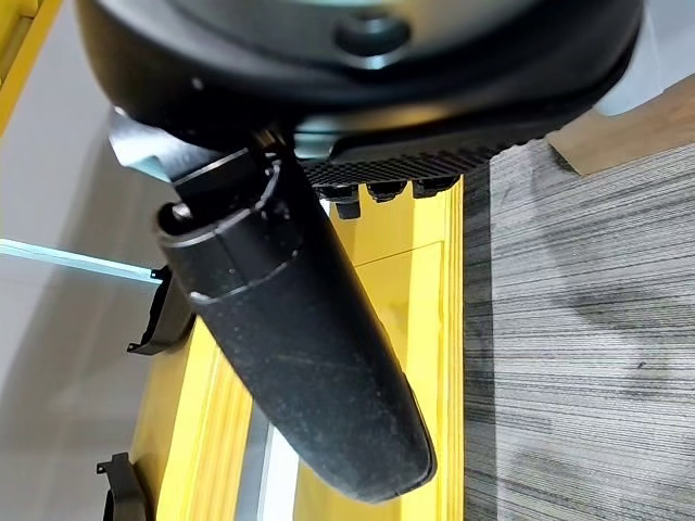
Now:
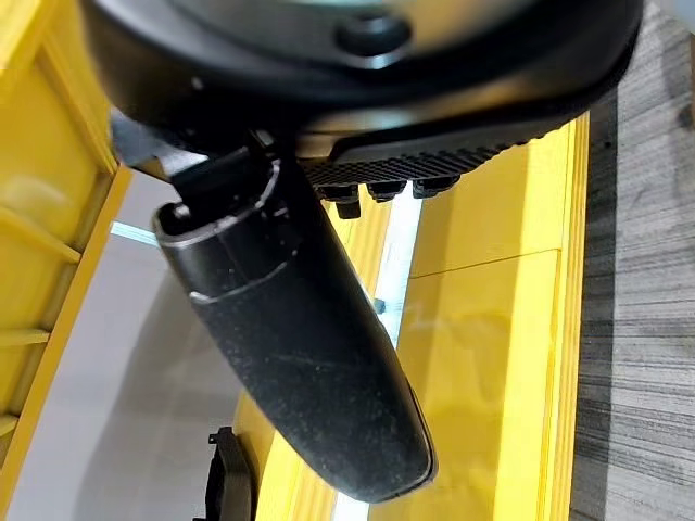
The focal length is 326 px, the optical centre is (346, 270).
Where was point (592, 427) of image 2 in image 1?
[480, 394]
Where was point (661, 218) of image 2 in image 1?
[523, 211]
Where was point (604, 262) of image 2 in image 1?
[482, 251]
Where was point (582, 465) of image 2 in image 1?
[474, 429]
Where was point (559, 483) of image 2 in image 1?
[452, 448]
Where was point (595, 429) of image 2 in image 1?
[483, 396]
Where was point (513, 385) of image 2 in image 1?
[412, 367]
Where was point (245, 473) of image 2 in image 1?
[139, 499]
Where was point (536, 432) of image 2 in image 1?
[432, 406]
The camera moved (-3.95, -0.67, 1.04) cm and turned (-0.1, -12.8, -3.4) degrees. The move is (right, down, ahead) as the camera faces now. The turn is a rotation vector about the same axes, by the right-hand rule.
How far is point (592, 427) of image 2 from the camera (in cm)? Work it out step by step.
In image 1: (480, 394)
Lens distortion: small
Corrected for the turn = (480, 394) rotated by (0.1, 12.8, 3.4) degrees = (566, 420)
Disparity in x = 566 - 592 = -26 px
Pixels from centre = 566 - 346 = 220 px
Depth = (focal length * move right - pixels from centre * move ahead) / disparity = (326 * (-3.95) - 220 * 1.04) / (-26) = (-1287.7 - 228.8) / (-26) = -1516.5 / (-26) = 58.3 cm
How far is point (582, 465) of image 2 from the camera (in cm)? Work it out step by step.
In image 1: (474, 429)
Lens distortion: small
Corrected for the turn = (474, 429) rotated by (0.1, 12.8, 3.4) degrees = (556, 458)
Disparity in x = 556 - 582 = -26 px
Pixels from centre = 556 - 346 = 210 px
Depth = (focal length * move right - pixels from centre * move ahead) / disparity = (326 * (-3.95) - 210 * 1.04) / (-26) = (-1287.7 - 218.4) / (-26) = -1506.1 / (-26) = 57.9 cm
